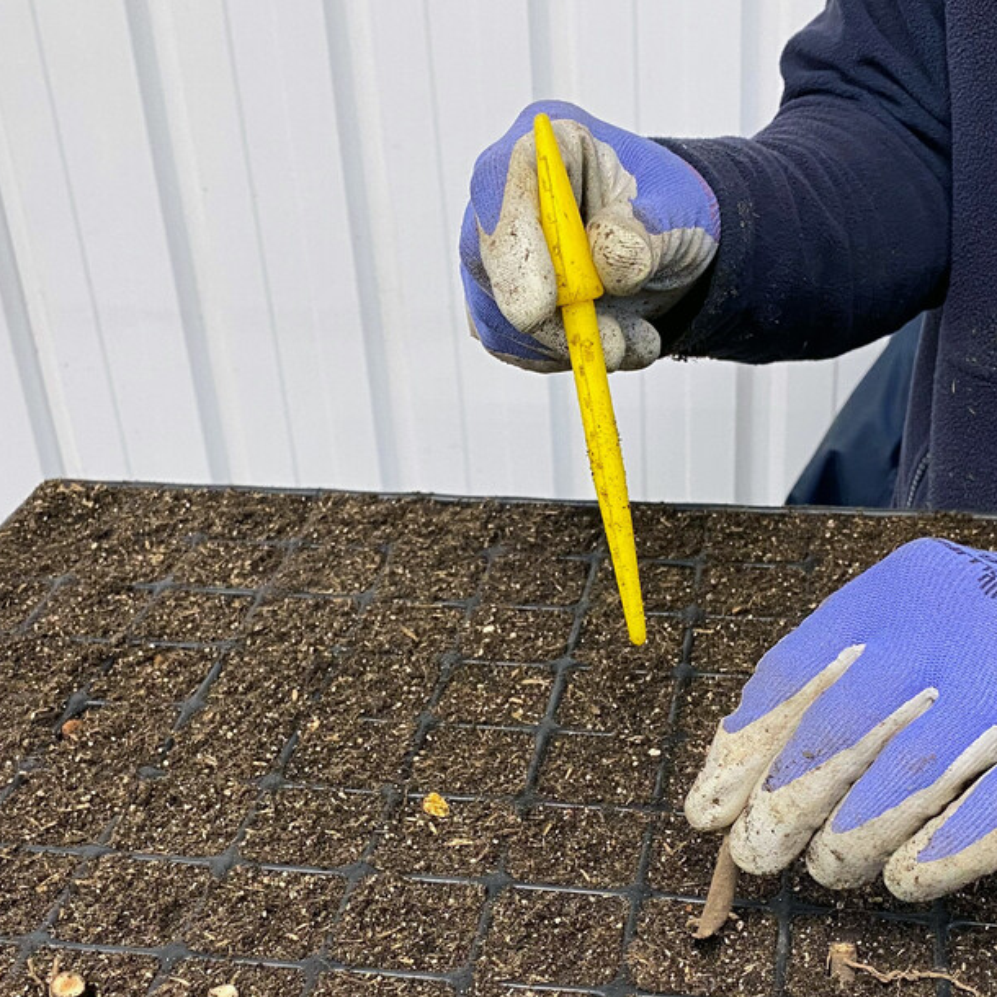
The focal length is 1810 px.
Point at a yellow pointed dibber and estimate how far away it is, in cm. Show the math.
Pixel: (590, 366)
Endpoints: (543, 115), (641, 644)
Size in pixels = √((641 - 543)² + (644 - 115)²) = 538 px
Actual size ≈ 20.0 cm
Distance = focal length × actual size / size in pixels = 1810 × 20.0 / 538 = 67.3 cm
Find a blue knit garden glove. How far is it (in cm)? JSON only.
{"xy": [935, 721], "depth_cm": 55.3}
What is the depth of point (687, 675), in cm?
71.3
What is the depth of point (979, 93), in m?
0.815
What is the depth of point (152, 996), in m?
0.581
